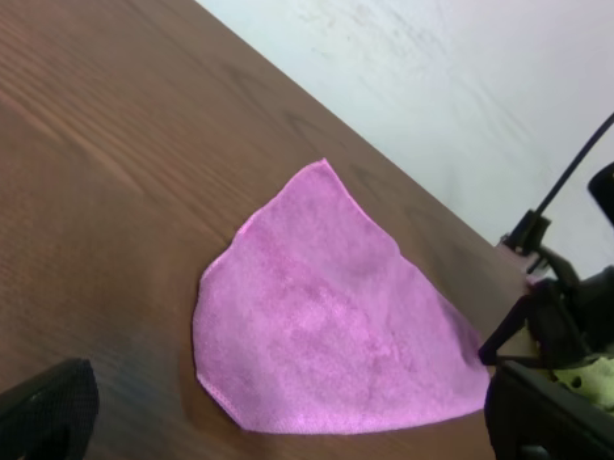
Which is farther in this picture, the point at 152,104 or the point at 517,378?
the point at 152,104

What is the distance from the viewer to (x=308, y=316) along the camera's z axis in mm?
319

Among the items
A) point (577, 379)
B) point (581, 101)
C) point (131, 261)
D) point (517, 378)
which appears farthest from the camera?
point (581, 101)

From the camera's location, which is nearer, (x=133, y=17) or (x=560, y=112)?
(x=133, y=17)

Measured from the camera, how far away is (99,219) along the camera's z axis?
0.26 metres

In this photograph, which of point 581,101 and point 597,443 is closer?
point 597,443

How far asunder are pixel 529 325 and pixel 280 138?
303 millimetres

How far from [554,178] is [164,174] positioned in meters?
0.61

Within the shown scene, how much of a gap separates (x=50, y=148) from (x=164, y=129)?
0.10m

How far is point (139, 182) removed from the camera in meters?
0.30

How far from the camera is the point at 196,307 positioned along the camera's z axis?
0.27 metres

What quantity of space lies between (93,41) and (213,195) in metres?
0.17

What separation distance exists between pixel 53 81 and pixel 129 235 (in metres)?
0.14

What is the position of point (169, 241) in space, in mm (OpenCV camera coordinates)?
(-93, 8, 284)

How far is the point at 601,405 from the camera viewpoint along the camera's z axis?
0.54 metres

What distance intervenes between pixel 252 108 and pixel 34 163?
0.26 m

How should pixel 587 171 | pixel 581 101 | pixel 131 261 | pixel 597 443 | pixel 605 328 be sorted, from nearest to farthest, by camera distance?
1. pixel 597 443
2. pixel 131 261
3. pixel 605 328
4. pixel 581 101
5. pixel 587 171

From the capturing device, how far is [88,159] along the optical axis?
278 mm

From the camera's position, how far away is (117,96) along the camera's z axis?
1.094ft

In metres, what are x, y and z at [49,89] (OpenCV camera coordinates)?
(-0.183, -0.099, 0.291)

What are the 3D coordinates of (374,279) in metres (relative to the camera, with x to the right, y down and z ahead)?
(0.064, 0.048, 0.412)

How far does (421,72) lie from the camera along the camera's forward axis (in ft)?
1.95

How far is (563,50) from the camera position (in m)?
0.57
